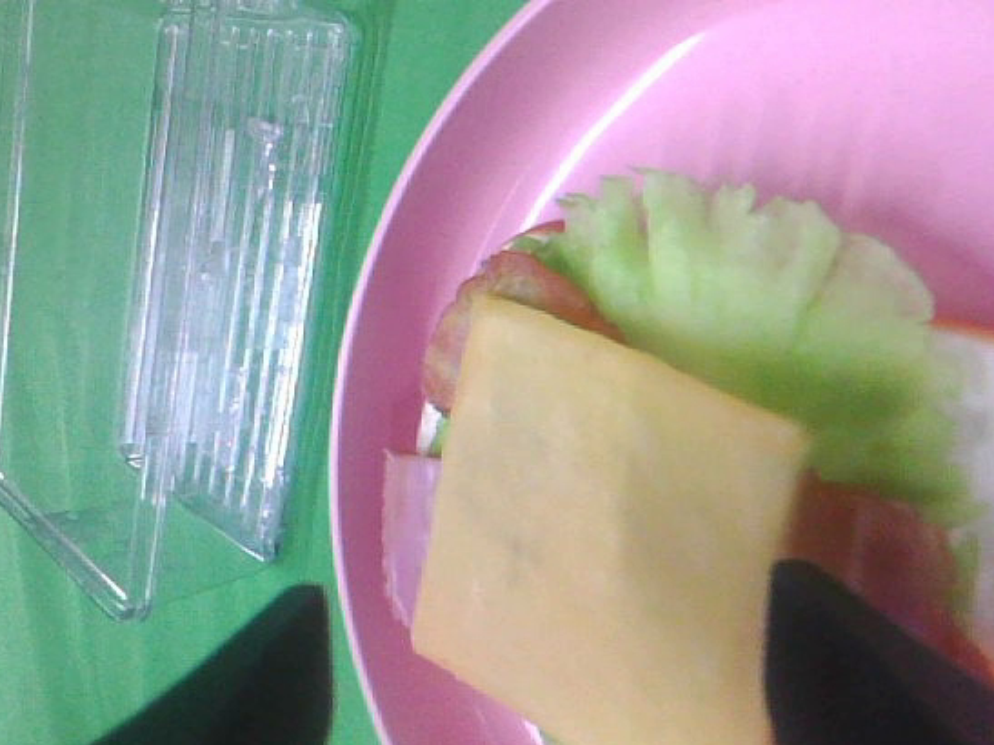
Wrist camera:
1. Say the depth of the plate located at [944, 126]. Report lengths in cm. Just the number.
15.2
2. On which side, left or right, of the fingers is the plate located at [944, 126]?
right
